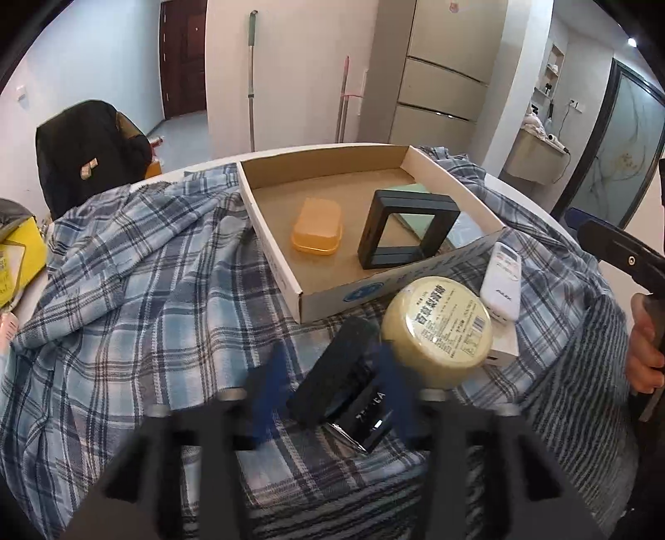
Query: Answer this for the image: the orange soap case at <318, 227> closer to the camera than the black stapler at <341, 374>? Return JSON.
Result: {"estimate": false}
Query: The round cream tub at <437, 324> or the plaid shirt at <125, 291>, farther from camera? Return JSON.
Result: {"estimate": "plaid shirt"}
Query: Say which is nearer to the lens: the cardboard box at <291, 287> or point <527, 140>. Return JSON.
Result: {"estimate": "cardboard box at <291, 287>"}
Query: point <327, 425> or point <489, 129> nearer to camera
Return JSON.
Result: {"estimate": "point <327, 425>"}
